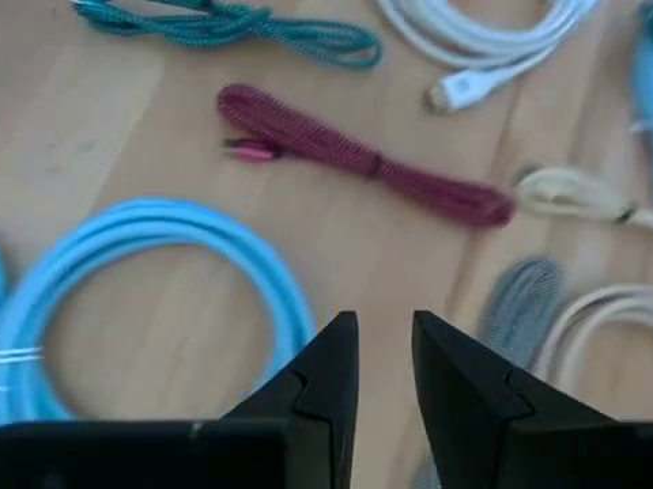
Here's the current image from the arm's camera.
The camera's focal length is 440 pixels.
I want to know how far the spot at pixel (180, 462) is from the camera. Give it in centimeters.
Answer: Approx. 3.6 centimeters
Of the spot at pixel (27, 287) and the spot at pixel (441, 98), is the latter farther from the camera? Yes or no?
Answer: Yes
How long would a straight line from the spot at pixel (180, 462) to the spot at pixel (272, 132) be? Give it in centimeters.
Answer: Approx. 20.6 centimeters
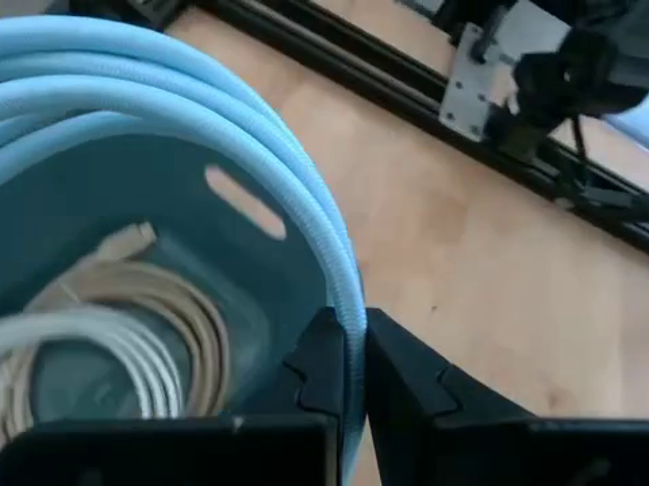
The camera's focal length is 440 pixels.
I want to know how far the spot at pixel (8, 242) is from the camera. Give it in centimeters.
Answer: Approx. 23.6 centimeters
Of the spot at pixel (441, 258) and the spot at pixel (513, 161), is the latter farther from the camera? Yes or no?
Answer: Yes
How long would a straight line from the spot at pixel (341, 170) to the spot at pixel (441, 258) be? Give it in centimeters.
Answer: Approx. 12.2 centimeters
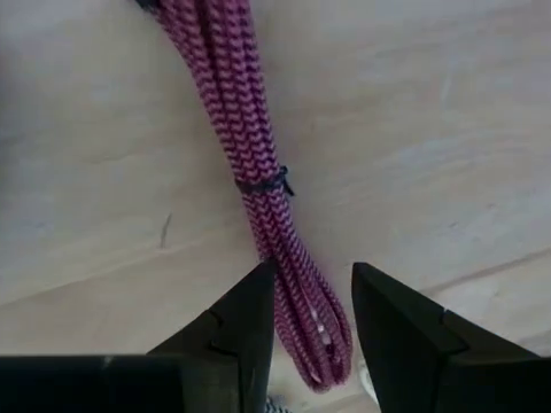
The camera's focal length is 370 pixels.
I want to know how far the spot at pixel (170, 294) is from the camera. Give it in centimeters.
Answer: Approx. 12.8 centimeters
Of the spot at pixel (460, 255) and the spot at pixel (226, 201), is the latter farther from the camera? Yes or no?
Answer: No
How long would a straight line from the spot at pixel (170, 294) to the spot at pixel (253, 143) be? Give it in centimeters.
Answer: Approx. 6.2 centimeters
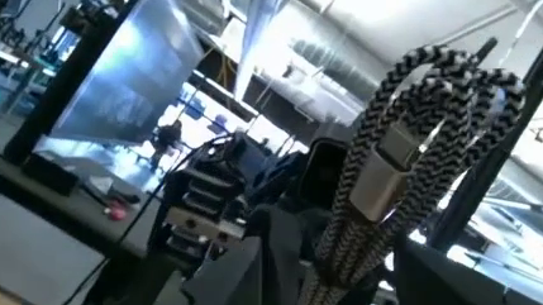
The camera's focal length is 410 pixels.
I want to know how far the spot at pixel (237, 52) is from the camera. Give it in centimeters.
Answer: Approx. 484.0 centimeters
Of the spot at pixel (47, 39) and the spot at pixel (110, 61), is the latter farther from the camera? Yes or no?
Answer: No
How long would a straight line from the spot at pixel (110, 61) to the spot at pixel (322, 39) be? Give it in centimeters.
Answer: Approx. 376.8 centimeters
